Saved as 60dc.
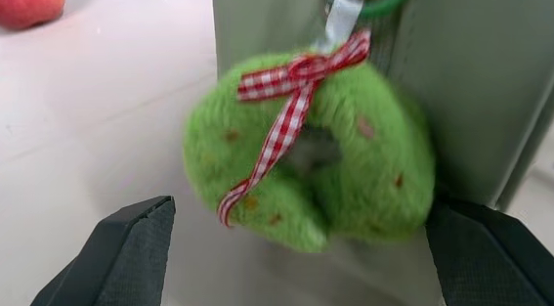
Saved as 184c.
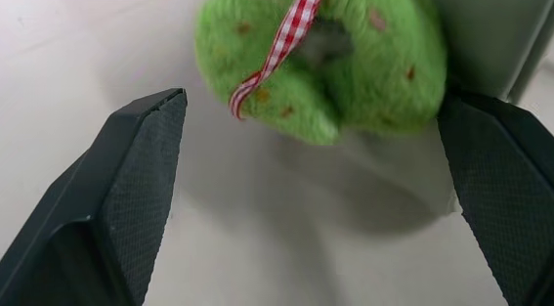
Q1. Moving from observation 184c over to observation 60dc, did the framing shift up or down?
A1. up

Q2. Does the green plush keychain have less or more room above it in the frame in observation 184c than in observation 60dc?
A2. less

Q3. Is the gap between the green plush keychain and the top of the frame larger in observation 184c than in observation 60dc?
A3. no

